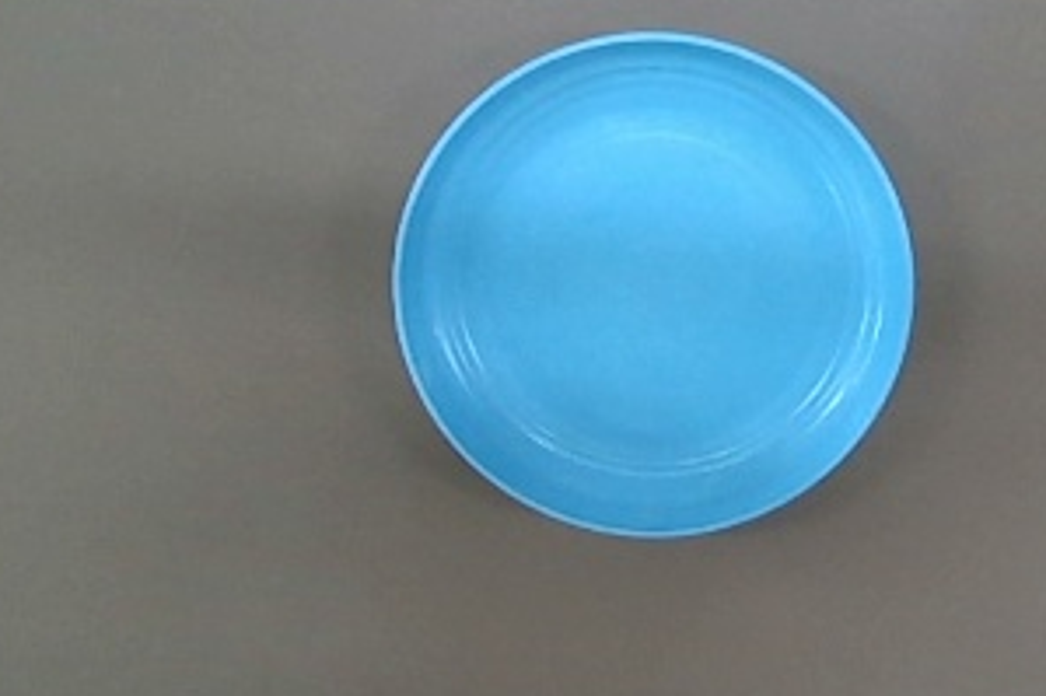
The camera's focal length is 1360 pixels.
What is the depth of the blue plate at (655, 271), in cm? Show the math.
Physical size ≈ 19.7 cm
Opposite edges: (393, 286), (911, 286)
Size in pixels = 911 - 393 = 518 px
Depth = focal length * physical size / size in pixels = 1360 * 19.7 / 518 = 51.7 cm
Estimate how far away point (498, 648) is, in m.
0.564
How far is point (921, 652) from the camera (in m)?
0.568
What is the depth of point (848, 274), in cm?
53.0
